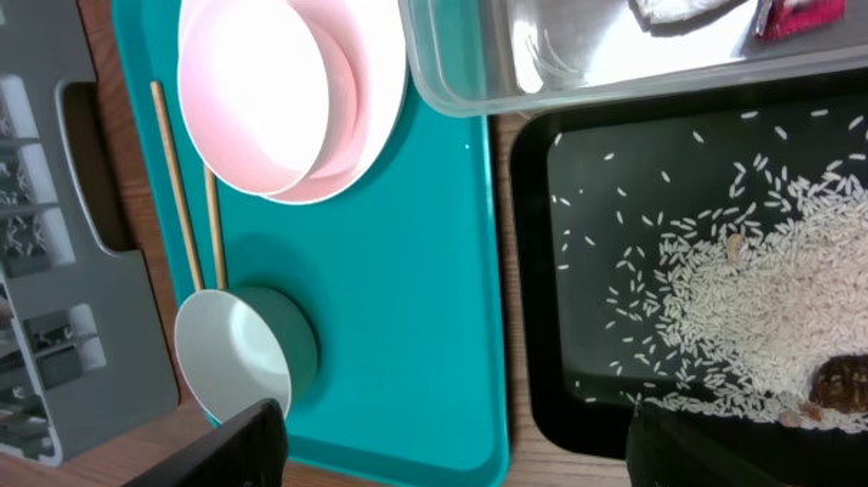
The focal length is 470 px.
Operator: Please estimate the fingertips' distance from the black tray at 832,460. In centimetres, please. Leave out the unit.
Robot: 24.0
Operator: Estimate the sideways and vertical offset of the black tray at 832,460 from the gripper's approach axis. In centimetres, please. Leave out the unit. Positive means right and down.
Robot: (18.7, 11.6)
